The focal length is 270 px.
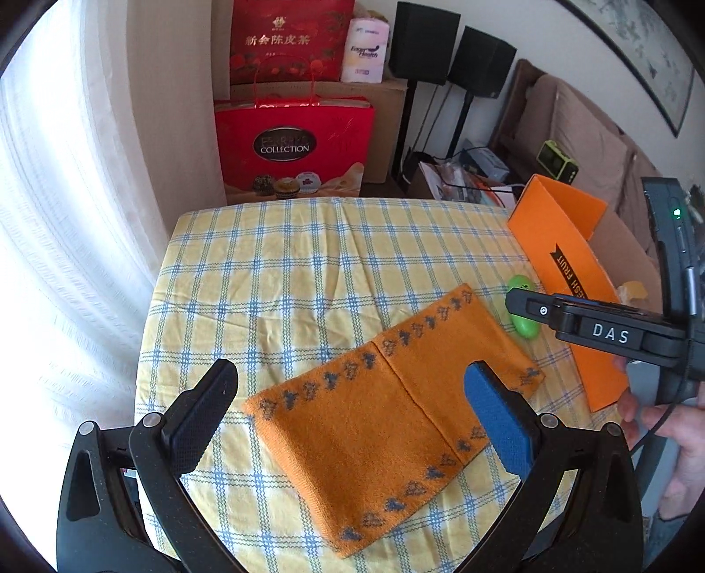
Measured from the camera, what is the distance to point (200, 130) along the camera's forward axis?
11.55 inches

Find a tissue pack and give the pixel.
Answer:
(365,48)

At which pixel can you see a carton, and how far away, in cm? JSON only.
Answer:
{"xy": [388, 128], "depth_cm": 54.4}

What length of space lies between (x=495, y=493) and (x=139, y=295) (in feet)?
1.41

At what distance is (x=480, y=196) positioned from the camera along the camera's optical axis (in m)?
0.62

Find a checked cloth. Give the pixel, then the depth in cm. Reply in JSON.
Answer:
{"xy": [308, 264], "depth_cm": 25.7}

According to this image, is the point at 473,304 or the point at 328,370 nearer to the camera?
the point at 328,370

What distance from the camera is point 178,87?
222mm

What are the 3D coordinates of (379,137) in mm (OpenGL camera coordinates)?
(67, 339, -561)

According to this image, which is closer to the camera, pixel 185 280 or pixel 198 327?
pixel 198 327

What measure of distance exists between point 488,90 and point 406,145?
38.4cm

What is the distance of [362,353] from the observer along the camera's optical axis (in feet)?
0.66

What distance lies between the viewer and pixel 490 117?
0.83 m

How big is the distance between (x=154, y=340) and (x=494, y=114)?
1.21m

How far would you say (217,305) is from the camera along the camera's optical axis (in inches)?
8.62

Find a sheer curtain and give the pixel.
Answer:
[66,198]

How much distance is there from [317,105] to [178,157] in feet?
0.82

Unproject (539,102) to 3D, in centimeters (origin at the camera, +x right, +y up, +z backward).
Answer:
(68.3, 65.6, -63.1)

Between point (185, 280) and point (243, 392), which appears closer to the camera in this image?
point (243, 392)

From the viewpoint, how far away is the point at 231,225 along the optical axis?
0.914 feet

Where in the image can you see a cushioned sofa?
[586, 132]

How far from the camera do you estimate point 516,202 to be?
2.250ft
